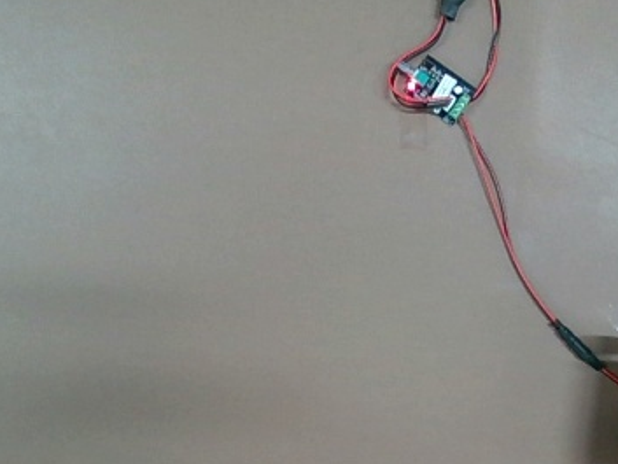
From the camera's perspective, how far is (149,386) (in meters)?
0.593

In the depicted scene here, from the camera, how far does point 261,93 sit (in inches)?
22.59

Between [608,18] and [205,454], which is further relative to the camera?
[205,454]

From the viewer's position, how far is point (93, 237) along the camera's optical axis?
1.936 feet

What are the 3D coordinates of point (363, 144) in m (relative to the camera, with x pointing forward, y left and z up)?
(0.569, -0.046, 0.071)

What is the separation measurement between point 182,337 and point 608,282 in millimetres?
368

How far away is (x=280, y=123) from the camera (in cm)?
57.3

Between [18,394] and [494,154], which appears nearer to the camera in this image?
[494,154]

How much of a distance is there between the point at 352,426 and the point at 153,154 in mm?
283

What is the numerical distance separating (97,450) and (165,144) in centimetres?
27.1

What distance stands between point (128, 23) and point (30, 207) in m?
0.169

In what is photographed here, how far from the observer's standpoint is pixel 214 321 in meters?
0.586

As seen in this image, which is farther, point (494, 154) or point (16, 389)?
point (16, 389)

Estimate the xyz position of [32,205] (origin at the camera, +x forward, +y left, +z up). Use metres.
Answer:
(0.593, 0.225, 0.019)

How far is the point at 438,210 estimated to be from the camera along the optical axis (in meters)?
0.566

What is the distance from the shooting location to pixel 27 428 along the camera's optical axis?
602 millimetres

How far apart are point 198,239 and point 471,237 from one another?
0.750 ft

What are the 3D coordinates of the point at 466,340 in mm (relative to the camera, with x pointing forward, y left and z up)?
(569, -136, -93)

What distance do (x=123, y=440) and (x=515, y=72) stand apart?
17.98 inches

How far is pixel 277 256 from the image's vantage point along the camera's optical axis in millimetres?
579

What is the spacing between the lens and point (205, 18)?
1.885 feet
